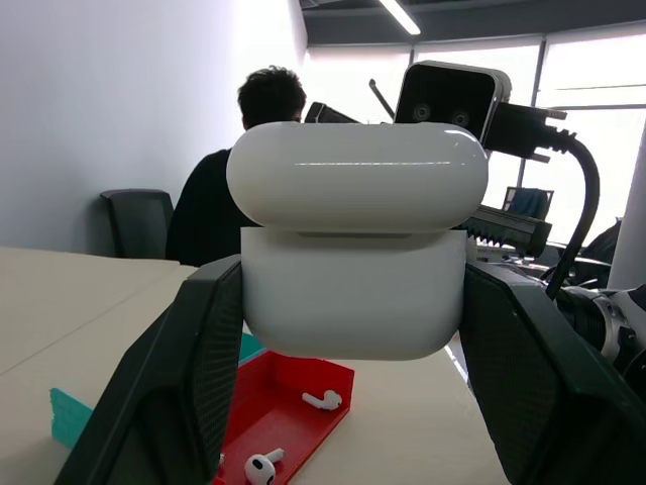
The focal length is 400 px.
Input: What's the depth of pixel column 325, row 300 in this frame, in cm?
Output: 8.7 centimetres
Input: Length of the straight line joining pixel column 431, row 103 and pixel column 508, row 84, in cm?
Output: 3.4 centimetres
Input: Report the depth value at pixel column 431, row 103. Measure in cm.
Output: 18.4 centimetres
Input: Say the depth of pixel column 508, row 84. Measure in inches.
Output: 6.9 inches
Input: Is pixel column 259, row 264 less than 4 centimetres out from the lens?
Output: No
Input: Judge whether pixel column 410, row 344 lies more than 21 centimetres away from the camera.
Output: No
